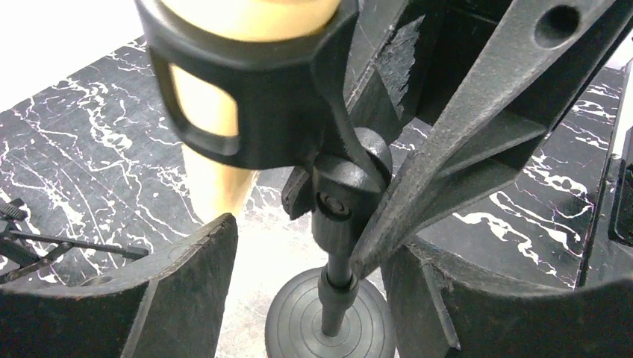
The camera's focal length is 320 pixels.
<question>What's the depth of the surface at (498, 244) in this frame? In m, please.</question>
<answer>0.333 m</answer>
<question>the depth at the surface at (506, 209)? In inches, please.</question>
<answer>14.0 in</answer>
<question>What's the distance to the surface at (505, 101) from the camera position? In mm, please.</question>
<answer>79 mm</answer>
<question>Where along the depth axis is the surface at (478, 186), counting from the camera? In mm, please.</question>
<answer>114 mm</answer>
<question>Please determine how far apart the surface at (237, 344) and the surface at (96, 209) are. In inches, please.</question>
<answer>8.6 in</answer>
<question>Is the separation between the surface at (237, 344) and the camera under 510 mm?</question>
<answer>yes</answer>
